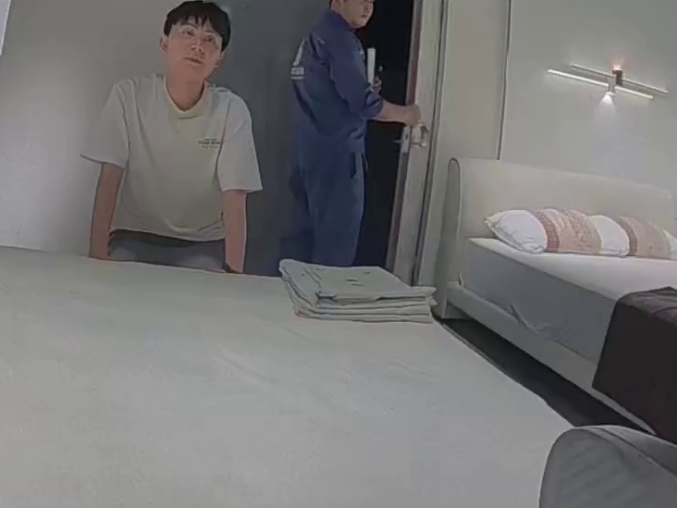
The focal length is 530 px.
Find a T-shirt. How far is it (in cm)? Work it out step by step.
Location: (179, 156)
Edges: (87, 143), (259, 171)
Size in the image = √((259 - 87)² + (171 - 143)²) = 174 px
Physical size ≈ 50.1 cm
Distance = focal length × physical size / size in the image = 530 × 50.1 / 174 = 152.6 cm
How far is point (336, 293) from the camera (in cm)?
104.2
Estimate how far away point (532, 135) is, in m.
3.029
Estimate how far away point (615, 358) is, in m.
1.430
